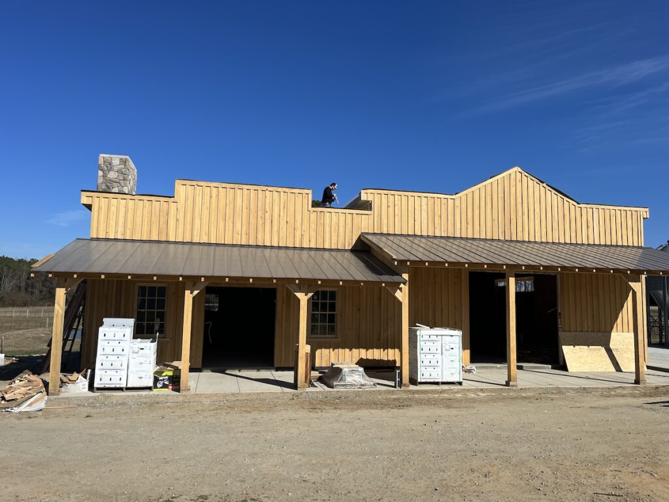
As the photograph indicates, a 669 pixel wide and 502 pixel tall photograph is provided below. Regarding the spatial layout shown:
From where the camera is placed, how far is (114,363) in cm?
977

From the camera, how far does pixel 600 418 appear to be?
8711mm

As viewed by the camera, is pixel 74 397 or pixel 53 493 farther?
pixel 74 397

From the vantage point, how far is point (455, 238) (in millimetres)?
13930

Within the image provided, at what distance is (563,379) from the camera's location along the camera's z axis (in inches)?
494

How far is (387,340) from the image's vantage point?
13.2m

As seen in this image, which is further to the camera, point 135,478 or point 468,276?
point 468,276

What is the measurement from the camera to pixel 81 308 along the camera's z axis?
1444cm

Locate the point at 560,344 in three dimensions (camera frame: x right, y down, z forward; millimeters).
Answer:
(6735, 2778, 14375)

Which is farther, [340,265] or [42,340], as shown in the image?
[42,340]

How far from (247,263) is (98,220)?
3996 millimetres

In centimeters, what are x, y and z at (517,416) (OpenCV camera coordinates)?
(335, 302, 880)

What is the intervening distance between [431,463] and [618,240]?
1231 cm

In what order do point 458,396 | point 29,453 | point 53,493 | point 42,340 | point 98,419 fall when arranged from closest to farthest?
point 53,493 → point 29,453 → point 98,419 → point 458,396 → point 42,340

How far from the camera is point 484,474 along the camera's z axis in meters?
5.63

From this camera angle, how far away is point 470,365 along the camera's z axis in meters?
13.7

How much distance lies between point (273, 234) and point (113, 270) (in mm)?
4415

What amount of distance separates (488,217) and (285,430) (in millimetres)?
9373

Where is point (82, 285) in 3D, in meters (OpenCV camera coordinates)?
(-6.85, 0.95, 13.11)

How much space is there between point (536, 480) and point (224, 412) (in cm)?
544

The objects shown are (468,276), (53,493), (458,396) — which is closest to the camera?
(53,493)

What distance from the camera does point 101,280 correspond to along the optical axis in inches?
464

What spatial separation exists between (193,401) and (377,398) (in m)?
3.80
